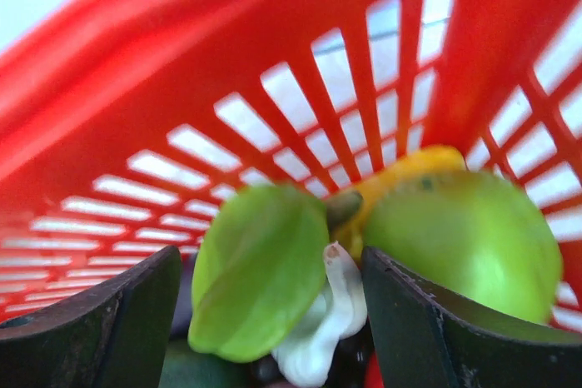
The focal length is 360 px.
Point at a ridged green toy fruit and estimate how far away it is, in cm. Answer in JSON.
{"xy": [458, 225], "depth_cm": 12.6}
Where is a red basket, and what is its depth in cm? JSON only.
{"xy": [159, 103], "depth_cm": 9.1}
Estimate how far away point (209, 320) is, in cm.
14.9
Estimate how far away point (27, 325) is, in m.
0.07
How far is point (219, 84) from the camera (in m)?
0.09
